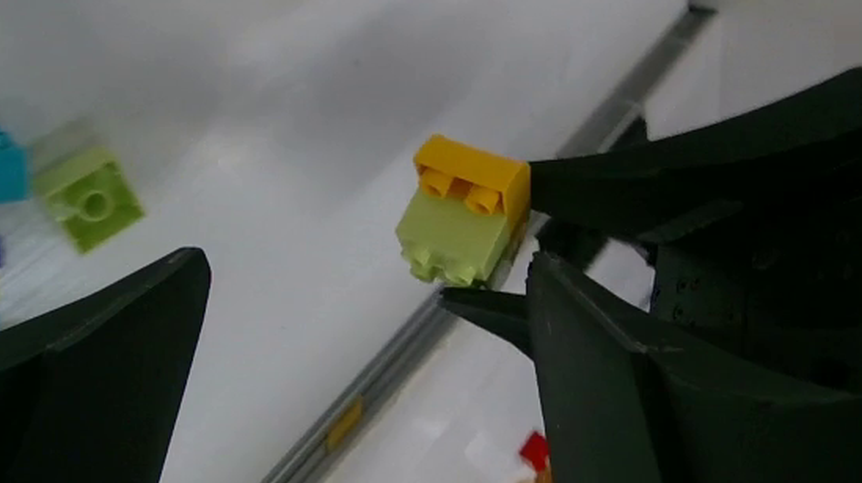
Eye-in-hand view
hey, in this photo is the lime green brick near (87,195) on the left or right side of the red lego near (536,458)?

left

When the red lego near (536,458) is moved over to the lime green brick near (87,195), does it end up farther from the camera or closer to it?

closer

On the screen, which way vertically is the lime green brick near (87,195) from the red lego near (536,458)? Up or down?

up

Estimate the width of the lime green brick near (87,195): is it above 60 millimetres?

no

